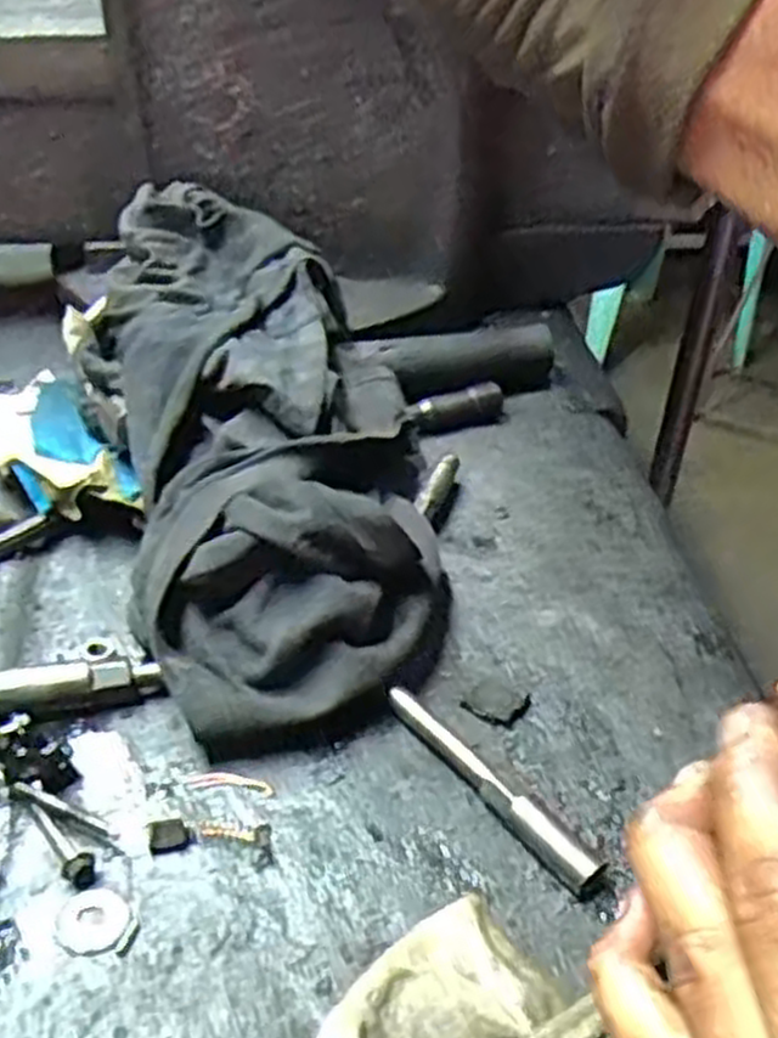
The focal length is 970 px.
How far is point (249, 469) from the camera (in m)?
0.379
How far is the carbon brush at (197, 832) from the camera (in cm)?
31.8
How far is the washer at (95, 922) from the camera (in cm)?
29.5
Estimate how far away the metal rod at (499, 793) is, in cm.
33.9
